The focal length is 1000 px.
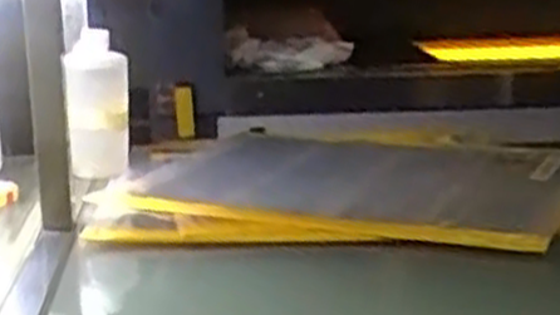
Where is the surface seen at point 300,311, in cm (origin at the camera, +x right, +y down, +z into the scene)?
(2.0, 15.0, 97.4)

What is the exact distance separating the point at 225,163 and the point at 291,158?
7.5cm

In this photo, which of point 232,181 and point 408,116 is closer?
point 232,181

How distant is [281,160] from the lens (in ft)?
3.647

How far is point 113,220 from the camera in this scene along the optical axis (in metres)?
0.998

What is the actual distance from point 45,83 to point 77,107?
181mm

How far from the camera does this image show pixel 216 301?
1070 mm

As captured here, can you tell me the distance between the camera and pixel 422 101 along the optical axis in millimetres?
2056

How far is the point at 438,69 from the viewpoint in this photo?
2122 millimetres

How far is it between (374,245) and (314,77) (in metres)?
1.169

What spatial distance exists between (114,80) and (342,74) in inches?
39.78

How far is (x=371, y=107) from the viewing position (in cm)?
205.0

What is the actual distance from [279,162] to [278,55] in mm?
945

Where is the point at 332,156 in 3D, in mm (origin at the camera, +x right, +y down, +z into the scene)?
(61, -1, 1190)

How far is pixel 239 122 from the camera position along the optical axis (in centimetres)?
201.8

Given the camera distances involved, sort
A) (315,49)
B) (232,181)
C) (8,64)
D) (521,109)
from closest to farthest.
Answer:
(8,64)
(232,181)
(315,49)
(521,109)

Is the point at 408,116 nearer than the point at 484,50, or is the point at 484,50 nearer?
the point at 408,116

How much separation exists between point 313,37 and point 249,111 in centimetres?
20.6

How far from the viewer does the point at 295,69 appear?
1.951 meters

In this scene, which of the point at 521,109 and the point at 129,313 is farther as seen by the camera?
the point at 521,109

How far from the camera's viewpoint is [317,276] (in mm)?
942

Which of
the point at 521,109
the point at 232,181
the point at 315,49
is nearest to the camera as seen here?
the point at 232,181

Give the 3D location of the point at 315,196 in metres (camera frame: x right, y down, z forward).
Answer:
(0.038, 0.042, 1.075)
